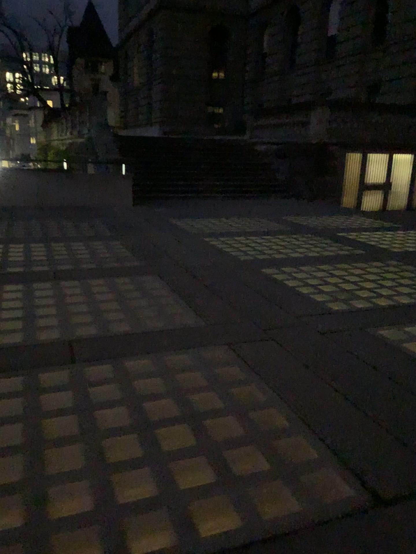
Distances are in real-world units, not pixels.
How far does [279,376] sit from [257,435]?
2.29 ft

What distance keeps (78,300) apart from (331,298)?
8.30 ft

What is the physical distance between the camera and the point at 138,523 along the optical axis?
5.96ft

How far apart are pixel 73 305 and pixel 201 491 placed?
2578mm

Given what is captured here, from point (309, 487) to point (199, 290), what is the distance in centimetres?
292

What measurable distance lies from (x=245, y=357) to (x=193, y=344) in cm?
42

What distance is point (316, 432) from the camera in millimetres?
2449

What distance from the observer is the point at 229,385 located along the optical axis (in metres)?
2.91

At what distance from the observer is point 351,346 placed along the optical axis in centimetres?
359

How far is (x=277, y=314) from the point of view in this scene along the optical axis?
4266 millimetres

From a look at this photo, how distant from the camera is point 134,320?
154 inches

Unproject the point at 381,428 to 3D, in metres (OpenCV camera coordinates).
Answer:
(0.95, 0.86, 2.51)

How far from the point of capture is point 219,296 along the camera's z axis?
4.64 meters

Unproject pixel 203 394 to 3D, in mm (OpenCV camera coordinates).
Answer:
(-21, 743, 2785)

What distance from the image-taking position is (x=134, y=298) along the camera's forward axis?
446 centimetres

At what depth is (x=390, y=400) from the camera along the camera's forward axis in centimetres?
280

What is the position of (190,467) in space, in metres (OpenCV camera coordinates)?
(-0.08, 0.91, 2.14)
